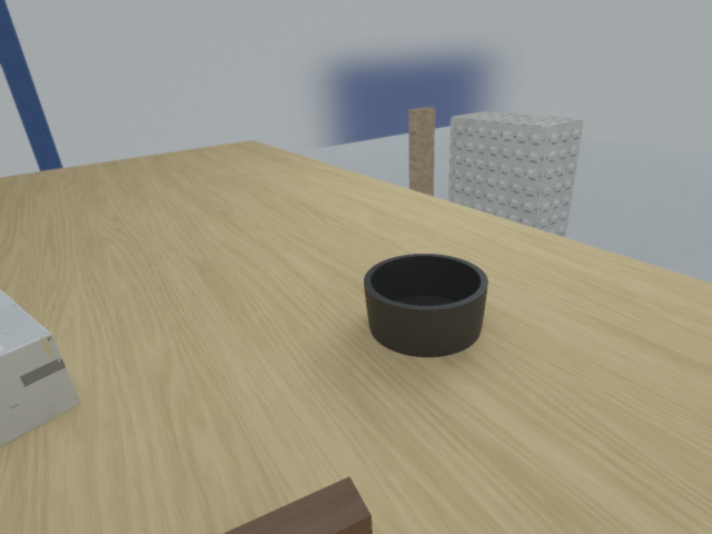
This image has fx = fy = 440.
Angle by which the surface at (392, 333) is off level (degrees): 86
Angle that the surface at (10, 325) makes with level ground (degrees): 0
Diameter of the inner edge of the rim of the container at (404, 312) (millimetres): 71
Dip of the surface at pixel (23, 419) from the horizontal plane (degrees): 90
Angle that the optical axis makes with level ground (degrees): 25
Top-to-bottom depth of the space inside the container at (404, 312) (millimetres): 32
